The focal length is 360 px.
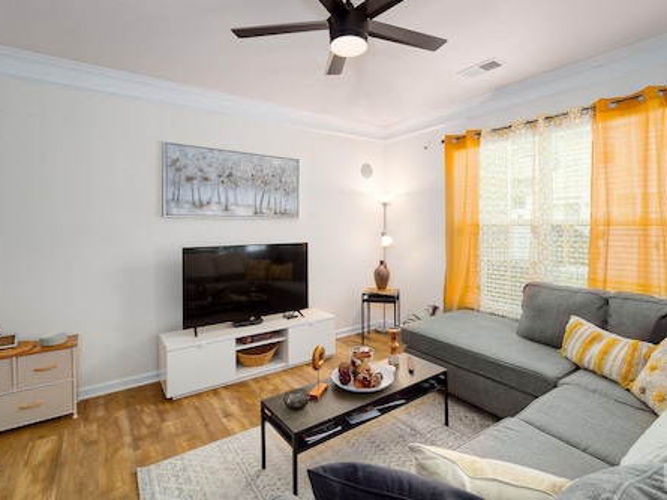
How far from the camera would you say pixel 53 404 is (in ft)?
8.26

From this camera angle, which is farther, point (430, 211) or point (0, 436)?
point (430, 211)

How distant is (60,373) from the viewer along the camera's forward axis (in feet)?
8.32

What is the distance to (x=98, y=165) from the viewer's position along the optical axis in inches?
113

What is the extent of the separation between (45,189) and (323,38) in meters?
2.34

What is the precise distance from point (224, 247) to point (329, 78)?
1.73 metres

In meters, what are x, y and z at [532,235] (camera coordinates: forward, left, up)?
(3.11, -1.77, 0.14)

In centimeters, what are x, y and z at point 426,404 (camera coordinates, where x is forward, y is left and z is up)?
(266, -68, -113)

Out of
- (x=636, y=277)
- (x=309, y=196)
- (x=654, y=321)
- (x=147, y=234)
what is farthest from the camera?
(x=309, y=196)

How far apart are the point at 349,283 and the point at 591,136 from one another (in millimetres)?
2798

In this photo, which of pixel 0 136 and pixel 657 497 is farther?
pixel 0 136

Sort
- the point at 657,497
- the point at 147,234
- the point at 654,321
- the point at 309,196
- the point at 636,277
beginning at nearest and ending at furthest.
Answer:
the point at 657,497, the point at 654,321, the point at 636,277, the point at 147,234, the point at 309,196

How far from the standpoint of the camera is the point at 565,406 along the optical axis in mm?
1839

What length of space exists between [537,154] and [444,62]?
46.7 inches

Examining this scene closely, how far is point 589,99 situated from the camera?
2.79 metres

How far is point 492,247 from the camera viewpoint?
11.3 ft

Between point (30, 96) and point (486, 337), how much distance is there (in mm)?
3853

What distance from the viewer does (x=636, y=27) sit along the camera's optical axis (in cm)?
222

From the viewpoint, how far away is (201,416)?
8.61 ft

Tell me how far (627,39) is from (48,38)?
396cm

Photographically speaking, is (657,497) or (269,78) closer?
(657,497)

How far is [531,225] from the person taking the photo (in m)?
3.11

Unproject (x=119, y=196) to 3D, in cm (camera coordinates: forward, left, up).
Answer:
(295, 177, 45)
